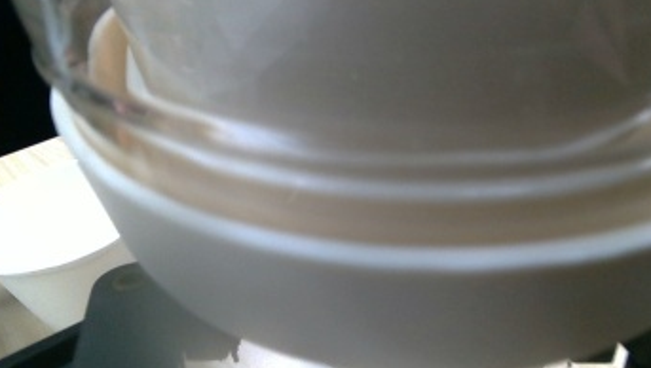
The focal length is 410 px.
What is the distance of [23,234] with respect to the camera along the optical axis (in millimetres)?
188

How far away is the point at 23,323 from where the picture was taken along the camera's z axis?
24.5cm

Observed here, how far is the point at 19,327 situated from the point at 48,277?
10.7cm

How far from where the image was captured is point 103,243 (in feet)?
0.574

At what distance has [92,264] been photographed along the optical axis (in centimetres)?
17.2

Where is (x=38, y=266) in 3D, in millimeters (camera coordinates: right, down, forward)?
(-112, 32, 167)

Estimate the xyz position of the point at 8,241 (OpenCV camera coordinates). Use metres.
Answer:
(-0.135, 0.025, 0.183)

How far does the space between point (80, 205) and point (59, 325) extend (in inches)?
2.18

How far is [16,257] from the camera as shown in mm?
175

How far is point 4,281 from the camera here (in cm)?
16.9

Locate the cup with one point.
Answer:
[371, 279]

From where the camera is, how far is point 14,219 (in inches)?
7.62

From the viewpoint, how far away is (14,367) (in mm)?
186
